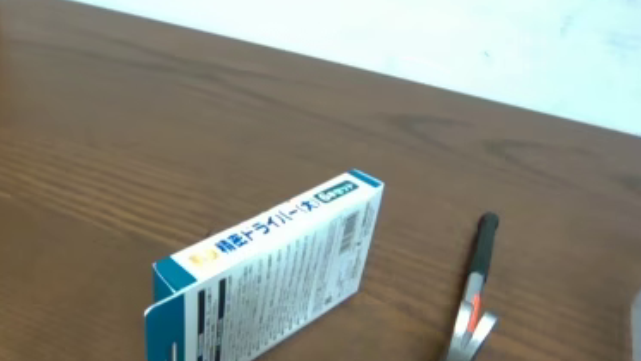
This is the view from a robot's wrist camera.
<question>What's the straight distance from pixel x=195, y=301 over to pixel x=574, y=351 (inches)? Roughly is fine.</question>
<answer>9 inches</answer>
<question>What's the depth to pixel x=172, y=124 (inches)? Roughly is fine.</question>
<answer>18 inches</answer>
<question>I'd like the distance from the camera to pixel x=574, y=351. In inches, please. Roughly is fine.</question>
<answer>13 inches</answer>
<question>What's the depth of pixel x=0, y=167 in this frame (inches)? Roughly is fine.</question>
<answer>15 inches</answer>
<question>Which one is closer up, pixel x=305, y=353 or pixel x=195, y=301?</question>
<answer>pixel x=195, y=301</answer>
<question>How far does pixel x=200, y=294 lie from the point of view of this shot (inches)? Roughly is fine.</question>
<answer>9 inches</answer>
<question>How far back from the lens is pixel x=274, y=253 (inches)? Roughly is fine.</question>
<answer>10 inches</answer>
